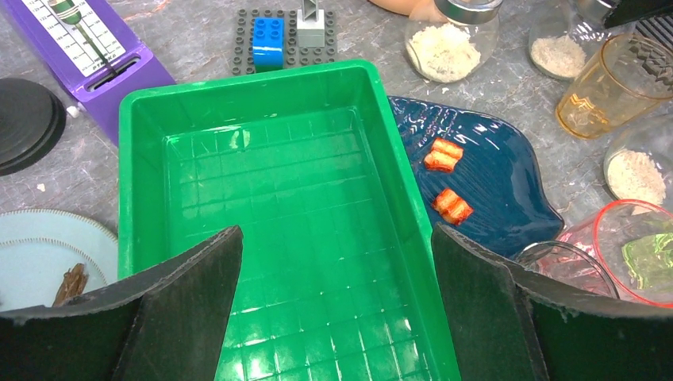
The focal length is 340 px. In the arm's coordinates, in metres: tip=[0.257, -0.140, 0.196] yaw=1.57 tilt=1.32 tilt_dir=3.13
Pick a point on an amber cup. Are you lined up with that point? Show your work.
Amber cup: at (620, 87)
Spot straight below the gripper: (328, 297)
Gap right in the picture ≈ 0.275 m
Gap up in the picture ≈ 0.179 m
Picture right, in the arm's axes = (cos(yaw), sin(yaw)) = (cos(1.57), sin(1.57)) = (0.001, 1.000)
Picture up, in the arm's axes = (-sin(yaw), cos(yaw)) = (-1.000, 0.001)
Move = gap right × picture right + gap up × picture up = 0.275 × (0.001, 1.000) + 0.179 × (-1.000, 0.001) = (-0.179, 0.275) m
Target = tip + move = (0.257, -0.140) + (-0.179, 0.275) = (0.078, 0.135) m
Length of the move = √((-0.179)² + 0.275²) = 0.328 m
Lined up (within 0.02 m)? 0.328 ≥ 0.02, so no
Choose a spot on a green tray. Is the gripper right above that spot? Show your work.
Green tray: at (265, 152)
Spot straight below the gripper: (328, 297)
Gap right in the picture ≈ -0.069 m
Gap up in the picture ≈ 0.149 m
Picture right, in the arm's axes = (cos(yaw), sin(yaw)) = (cos(1.57), sin(1.57)) = (0.001, 1.000)
Picture up, in the arm's axes = (-sin(yaw), cos(yaw)) = (-1.000, 0.001)
Move = gap right × picture right + gap up × picture up = -0.069 × (0.001, 1.000) + 0.149 × (-1.000, 0.001) = (-0.149, -0.069) m
Target = tip + move = (0.257, -0.140) + (-0.149, -0.069) = (0.108, -0.209) m
Length of the move = √((-0.149)² + (-0.069)²) = 0.164 m
Lined up (within 0.02 m)? 0.164 ≥ 0.02, so no
